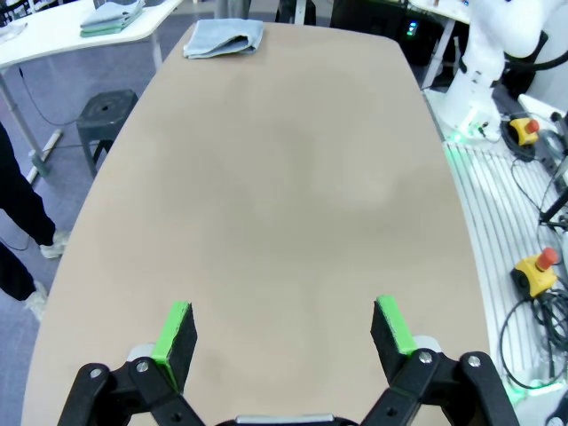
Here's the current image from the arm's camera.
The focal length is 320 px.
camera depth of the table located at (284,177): 47.9 cm
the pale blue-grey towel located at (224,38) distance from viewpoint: 69.4 cm
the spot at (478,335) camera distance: 35.5 cm
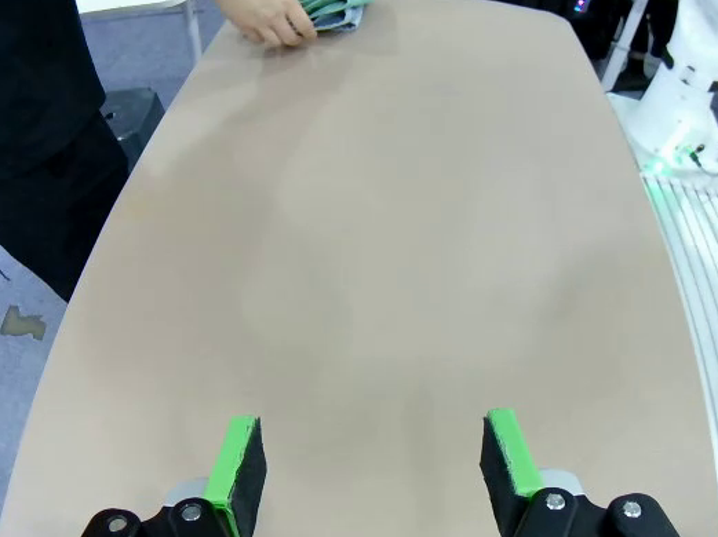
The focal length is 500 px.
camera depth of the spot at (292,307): 42.1 cm
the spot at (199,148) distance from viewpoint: 54.1 cm
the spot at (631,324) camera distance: 42.5 cm
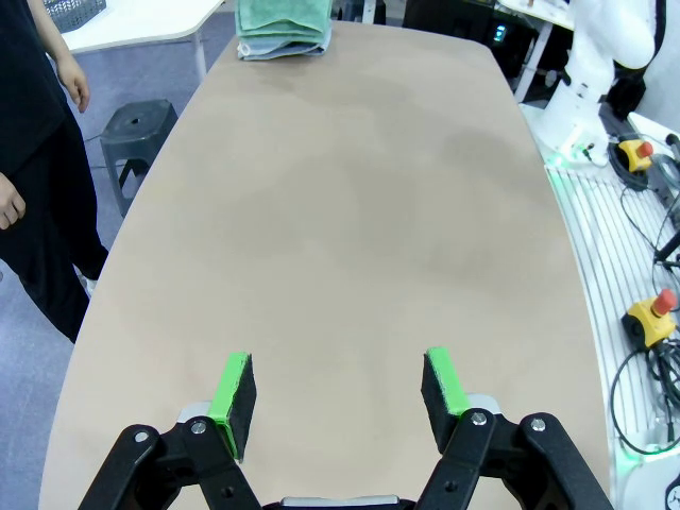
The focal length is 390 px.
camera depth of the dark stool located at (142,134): 122.8 cm
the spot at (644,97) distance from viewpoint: 199.0 cm
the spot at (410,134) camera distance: 56.6 cm
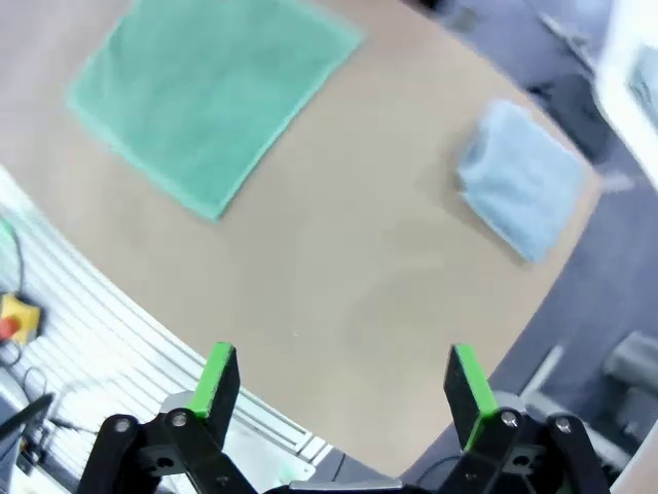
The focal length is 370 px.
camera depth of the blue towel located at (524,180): 47.3 cm
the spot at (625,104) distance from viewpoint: 51.9 cm
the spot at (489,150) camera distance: 44.9 cm
